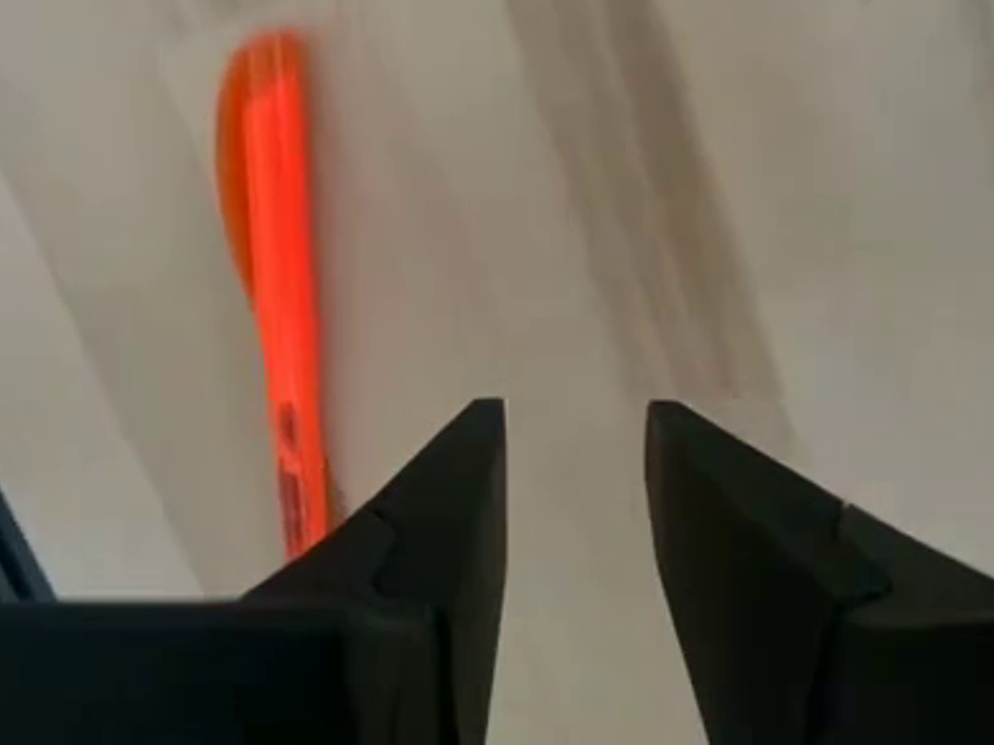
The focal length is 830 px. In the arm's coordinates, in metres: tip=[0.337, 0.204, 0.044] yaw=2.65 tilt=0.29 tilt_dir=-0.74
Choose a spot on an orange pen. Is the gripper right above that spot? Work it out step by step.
Orange pen: at (265, 184)
Spot straight below the gripper: (621, 317)
Error right in the picture ≈ -0.066 m
Error up in the picture ≈ 0.024 m
Picture right, in the arm's axes = (cos(yaw), sin(yaw)) = (cos(2.65), sin(2.65)) = (-0.882, 0.472)
Picture up, in the arm's axes = (-sin(yaw), cos(yaw)) = (-0.472, -0.882)
Move = error right × picture right + error up × picture up = -0.066 × (-0.882, 0.472) + 0.024 × (-0.472, -0.882) = (0.047, -0.052) m
Target = tip + move = (0.337, 0.204) + (0.047, -0.052) = (0.384, 0.152) m
Length of the move = √(0.047² + (-0.052)²) = 0.070 m
Lined up (within 0.02 m)? 0.070 ≥ 0.02, so no
